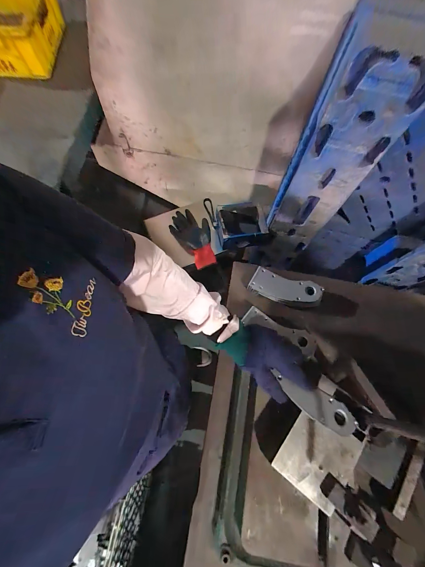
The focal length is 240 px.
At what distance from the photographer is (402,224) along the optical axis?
0.75 metres

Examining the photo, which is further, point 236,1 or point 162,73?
point 162,73

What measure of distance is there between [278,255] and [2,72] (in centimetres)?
103.0

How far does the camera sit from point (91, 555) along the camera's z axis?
0.70m

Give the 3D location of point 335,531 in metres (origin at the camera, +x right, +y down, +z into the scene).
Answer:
(0.227, 0.460, 0.443)

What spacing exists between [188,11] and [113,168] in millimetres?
597

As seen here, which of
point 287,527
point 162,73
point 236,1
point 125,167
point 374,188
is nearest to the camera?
point 236,1

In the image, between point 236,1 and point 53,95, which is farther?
point 53,95

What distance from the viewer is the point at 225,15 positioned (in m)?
0.40

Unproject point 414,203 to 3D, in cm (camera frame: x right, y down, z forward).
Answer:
(57.8, -22.7, 68.3)

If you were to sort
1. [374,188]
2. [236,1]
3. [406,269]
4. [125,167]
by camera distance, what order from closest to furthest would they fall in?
[236,1], [374,188], [406,269], [125,167]

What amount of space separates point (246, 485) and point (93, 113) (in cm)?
103.5

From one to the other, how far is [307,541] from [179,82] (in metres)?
0.98

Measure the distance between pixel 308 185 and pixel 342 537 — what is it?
718 millimetres

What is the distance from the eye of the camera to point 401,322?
2.103 ft

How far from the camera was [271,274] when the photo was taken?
2.044ft

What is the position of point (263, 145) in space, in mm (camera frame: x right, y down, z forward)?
(151, -407, 705)

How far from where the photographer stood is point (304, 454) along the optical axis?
0.41 m

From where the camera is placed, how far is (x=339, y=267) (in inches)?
39.65

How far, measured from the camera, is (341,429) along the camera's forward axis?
1.350ft

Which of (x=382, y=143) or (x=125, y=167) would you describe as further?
(x=125, y=167)

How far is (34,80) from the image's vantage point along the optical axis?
28.60 inches

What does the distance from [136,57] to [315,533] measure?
1068 millimetres
